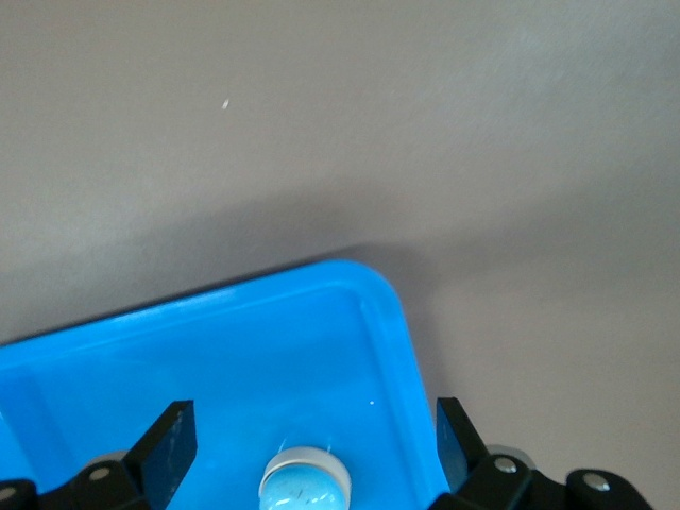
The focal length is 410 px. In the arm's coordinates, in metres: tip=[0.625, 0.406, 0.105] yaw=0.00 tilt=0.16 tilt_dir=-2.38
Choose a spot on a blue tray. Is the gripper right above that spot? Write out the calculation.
Blue tray: at (291, 358)
Spot straight below the gripper: (342, 314)
Error right in the image ~ -0.034 m
Error up in the image ~ -0.031 m
Image right, in the arm's axes = (cos(yaw), sin(yaw)) = (cos(0.00), sin(0.00)) = (1.000, 0.000)
Image up, in the arm's axes = (-sin(yaw), cos(yaw)) = (0.000, 1.000)
Move = error right * image right + error up * image up = -0.034 * (1.000, 0.000) + (-0.031) * (0.000, 1.000) = (-0.034, -0.031) m
New position = tip + move = (0.625, 0.406) + (-0.034, -0.031) = (0.591, 0.375) m
Distance to move = sqrt((-0.034)**2 + (-0.031)**2) = 0.046 m
Lined up (within 0.02 m)? 0.046 >= 0.02, so no
